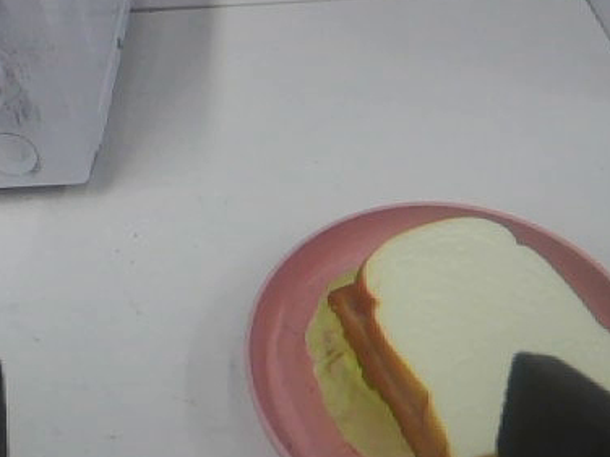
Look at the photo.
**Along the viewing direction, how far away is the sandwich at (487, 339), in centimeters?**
39.8 cm

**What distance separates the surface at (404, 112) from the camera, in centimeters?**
60.6 cm

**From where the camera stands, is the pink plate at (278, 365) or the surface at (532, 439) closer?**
The surface at (532, 439)

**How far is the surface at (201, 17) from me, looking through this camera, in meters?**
0.703 m

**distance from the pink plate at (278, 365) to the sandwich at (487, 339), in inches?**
4.4 in

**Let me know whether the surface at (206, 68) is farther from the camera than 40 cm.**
Yes

